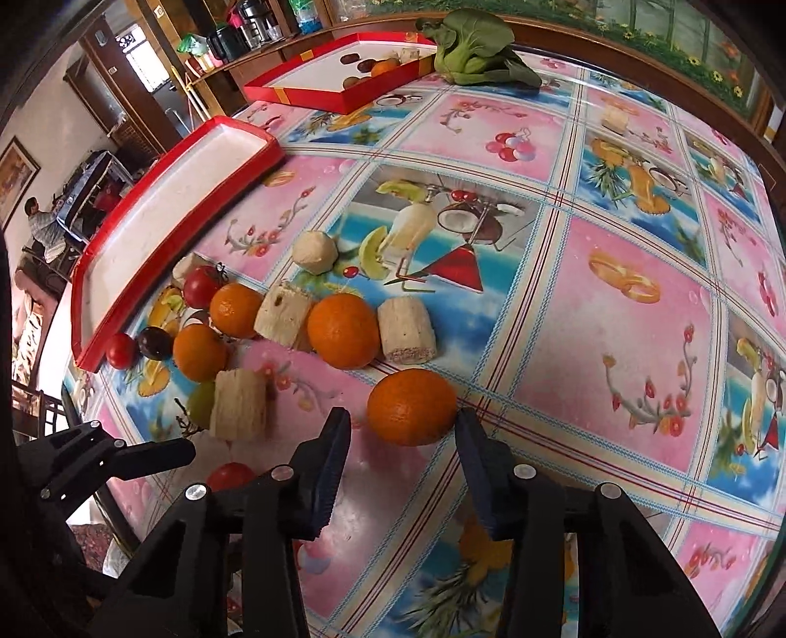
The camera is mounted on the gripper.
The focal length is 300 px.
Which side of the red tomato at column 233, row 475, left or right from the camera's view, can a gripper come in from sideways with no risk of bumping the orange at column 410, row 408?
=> left
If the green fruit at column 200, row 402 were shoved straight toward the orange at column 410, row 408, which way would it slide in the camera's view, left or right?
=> right
